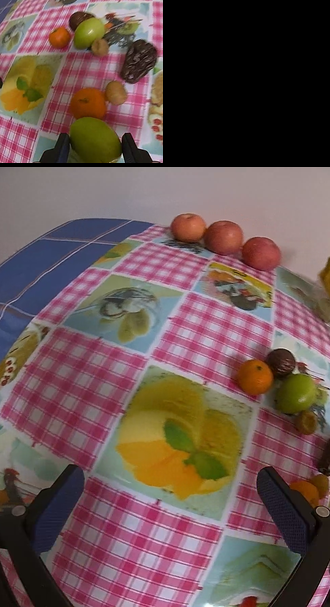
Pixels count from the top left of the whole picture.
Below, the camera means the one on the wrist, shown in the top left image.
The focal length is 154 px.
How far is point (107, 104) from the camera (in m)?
0.182
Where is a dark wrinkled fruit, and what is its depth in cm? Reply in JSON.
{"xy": [139, 61], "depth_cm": 16.5}
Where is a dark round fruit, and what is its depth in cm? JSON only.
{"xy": [78, 19], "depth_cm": 21.7}
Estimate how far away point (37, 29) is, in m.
0.286
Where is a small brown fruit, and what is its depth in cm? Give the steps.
Location: (115, 92)
Opposite edges: (116, 80), (116, 105)
Size in the image = 105 - 80 = 25 px
True size ~ 2.7 cm
Depth = focal length * true size / size in the image = 154 * 2.7 / 25 = 16.6 cm
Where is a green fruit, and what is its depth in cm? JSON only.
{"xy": [95, 144], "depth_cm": 10.9}
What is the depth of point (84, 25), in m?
0.199
